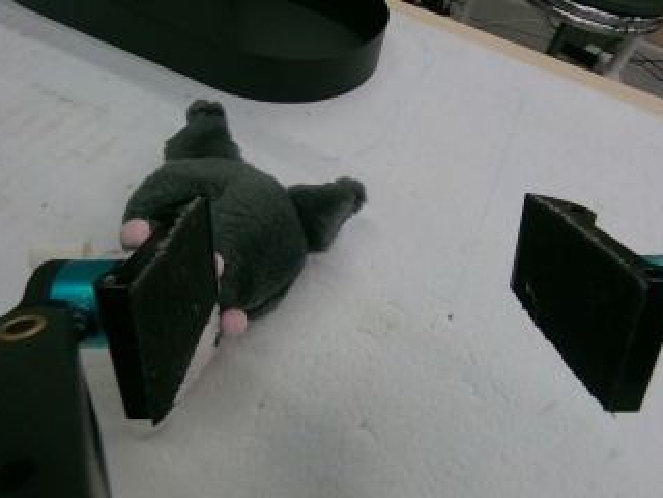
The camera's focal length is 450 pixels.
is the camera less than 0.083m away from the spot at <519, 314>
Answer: No.
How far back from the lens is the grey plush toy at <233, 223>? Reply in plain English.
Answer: Its depth is about 0.149m.
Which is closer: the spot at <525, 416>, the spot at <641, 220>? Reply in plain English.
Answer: It looks like the spot at <525, 416> is nearer.
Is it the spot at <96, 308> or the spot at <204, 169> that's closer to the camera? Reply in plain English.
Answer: Pretty sure it's the spot at <96, 308>.
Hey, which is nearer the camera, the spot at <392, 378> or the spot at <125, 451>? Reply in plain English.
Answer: The spot at <125, 451> is closest.
